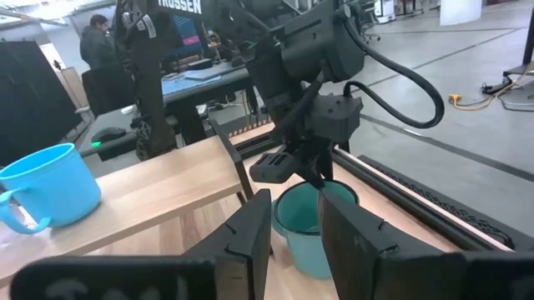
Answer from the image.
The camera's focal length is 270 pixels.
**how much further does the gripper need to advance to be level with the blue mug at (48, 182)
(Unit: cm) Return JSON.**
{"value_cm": 19.4}

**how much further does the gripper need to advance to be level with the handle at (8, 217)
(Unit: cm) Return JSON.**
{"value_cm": 15.2}

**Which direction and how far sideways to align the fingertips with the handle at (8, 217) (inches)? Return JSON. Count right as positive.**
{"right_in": -11.6}

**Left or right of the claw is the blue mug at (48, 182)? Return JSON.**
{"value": "left"}

